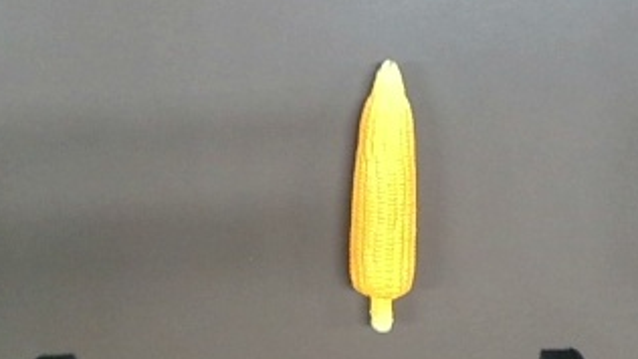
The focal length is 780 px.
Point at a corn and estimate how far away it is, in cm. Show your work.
Pixel: (384, 200)
Edges: (382, 65), (382, 331)
Span in pixels = 331 - 65 = 266 px
Real span: about 21.2 cm
Depth = focal length * real span / span in pixels = 780 * 21.2 / 266 = 62.2 cm
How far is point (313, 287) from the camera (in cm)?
62.6
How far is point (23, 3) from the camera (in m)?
0.60
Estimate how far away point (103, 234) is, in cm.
62.1
